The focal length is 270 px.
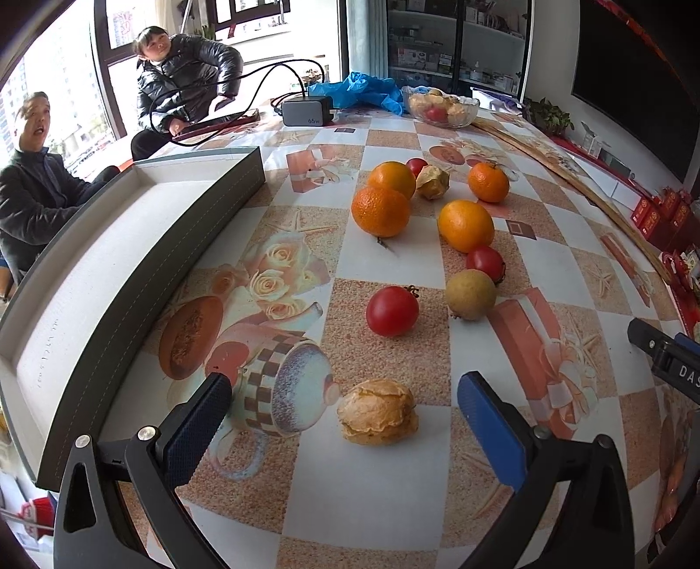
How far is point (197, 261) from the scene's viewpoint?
0.16 meters

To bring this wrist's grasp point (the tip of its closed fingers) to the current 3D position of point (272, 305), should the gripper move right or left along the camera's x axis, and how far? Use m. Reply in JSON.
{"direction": "left", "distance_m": 0.037}

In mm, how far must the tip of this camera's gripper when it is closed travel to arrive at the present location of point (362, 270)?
56

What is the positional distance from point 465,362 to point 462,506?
68mm

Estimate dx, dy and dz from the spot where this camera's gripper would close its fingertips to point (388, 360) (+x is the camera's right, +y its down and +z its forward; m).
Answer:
(0.021, -0.007, -0.012)

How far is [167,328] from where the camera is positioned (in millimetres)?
131

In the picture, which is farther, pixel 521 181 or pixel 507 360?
pixel 521 181

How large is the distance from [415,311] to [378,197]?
0.229 ft

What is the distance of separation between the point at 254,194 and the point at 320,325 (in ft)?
0.47

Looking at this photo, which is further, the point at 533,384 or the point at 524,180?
the point at 524,180

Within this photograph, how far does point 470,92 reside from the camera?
3.888ft

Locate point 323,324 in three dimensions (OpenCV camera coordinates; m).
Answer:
(-0.009, 0.013, 0.131)

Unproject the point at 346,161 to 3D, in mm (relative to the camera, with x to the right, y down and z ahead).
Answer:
(3, -132, 235)

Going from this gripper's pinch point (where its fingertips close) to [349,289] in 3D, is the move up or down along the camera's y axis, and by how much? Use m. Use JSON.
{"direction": "up", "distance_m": 0.040}

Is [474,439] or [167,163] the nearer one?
[474,439]

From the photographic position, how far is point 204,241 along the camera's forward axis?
0.16 metres

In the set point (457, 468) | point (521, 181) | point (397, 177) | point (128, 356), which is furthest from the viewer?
point (521, 181)

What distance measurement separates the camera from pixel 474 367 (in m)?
0.11

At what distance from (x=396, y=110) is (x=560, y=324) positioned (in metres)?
0.38

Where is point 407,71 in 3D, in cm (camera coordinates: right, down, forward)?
(41.1, -145.5, 122.9)

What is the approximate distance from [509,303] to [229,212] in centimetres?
19.8

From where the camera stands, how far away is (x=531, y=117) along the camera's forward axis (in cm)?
124.8

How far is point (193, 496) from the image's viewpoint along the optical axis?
7.9 centimetres

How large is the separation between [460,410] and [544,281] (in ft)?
0.36

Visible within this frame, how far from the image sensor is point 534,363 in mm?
112

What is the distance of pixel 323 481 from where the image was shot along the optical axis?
0.288 ft

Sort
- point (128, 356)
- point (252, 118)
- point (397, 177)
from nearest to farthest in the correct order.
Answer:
point (128, 356), point (397, 177), point (252, 118)
